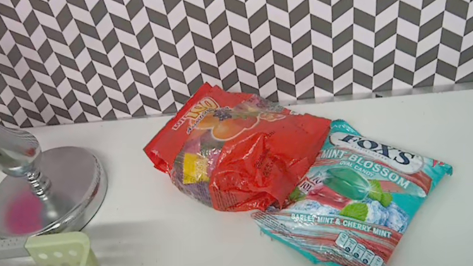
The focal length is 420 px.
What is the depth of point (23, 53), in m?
0.582
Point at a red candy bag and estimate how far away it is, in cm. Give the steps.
Location: (235, 151)
Endpoints: (163, 128), (303, 174)
Size in pixels = √((303 - 163)² + (174 - 128)²) = 147 px
Actual size ≈ 16.2 cm
Distance from the camera = focal length · actual size / size in pixels = 420 · 16.2 / 147 = 46.3 cm
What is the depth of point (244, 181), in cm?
42.3
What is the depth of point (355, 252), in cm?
36.7
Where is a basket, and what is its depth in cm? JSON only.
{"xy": [59, 251], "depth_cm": 36.5}
